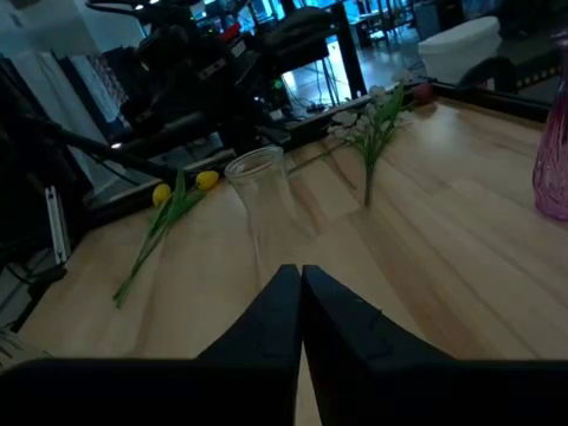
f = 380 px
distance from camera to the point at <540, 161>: 326 millimetres.
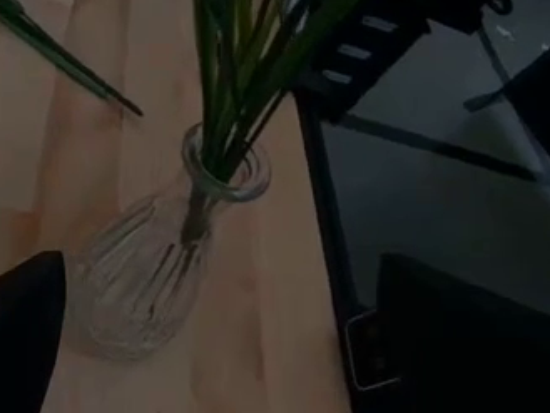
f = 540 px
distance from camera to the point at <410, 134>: 2140 millimetres.
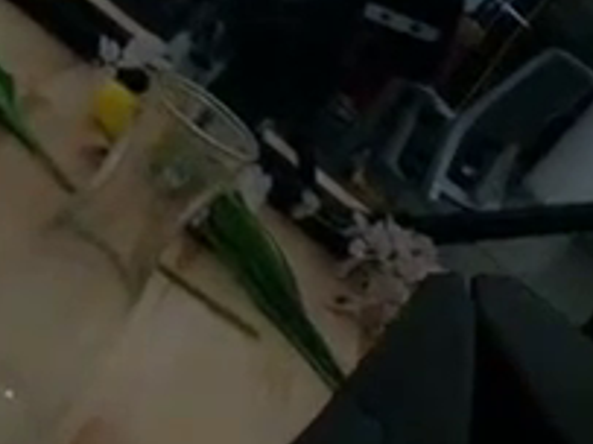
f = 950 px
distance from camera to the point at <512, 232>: 787 millimetres.
